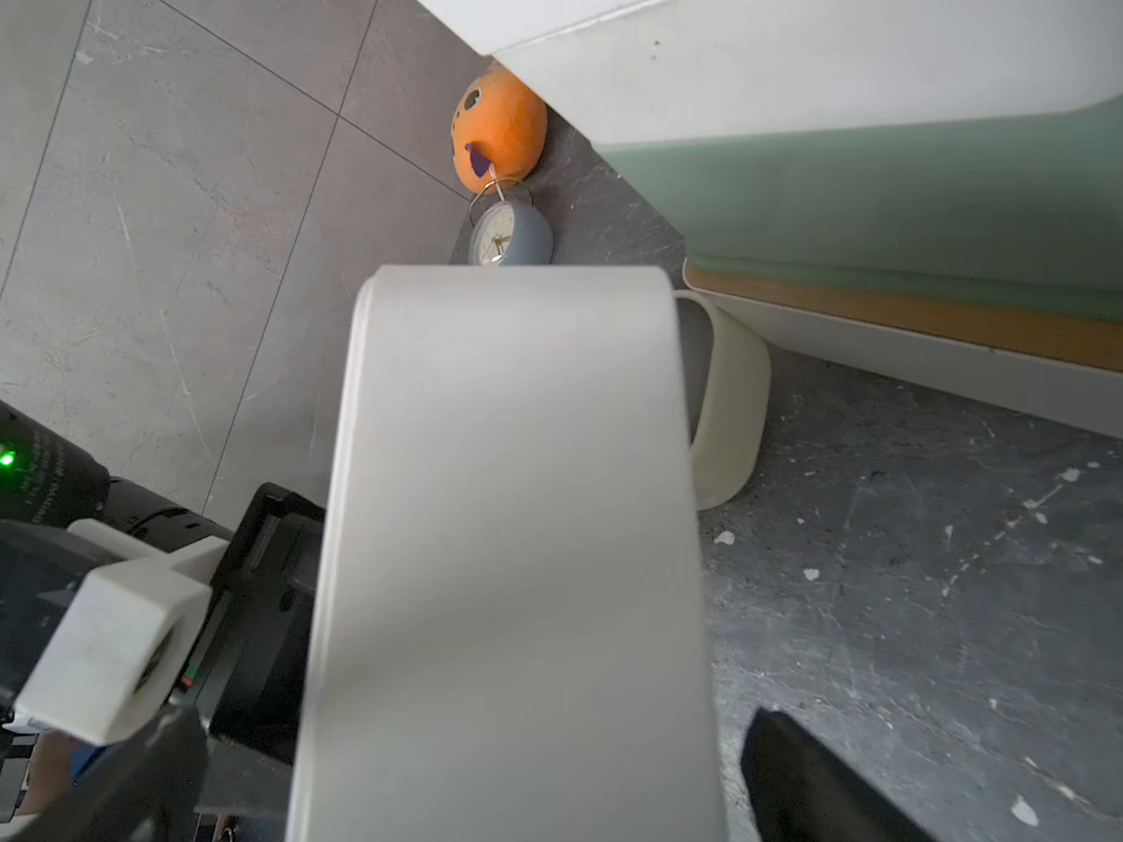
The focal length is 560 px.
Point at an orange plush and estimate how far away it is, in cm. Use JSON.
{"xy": [502, 118], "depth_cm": 55.8}
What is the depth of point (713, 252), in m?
0.286
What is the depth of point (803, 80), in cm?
13.8
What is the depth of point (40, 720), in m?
0.114
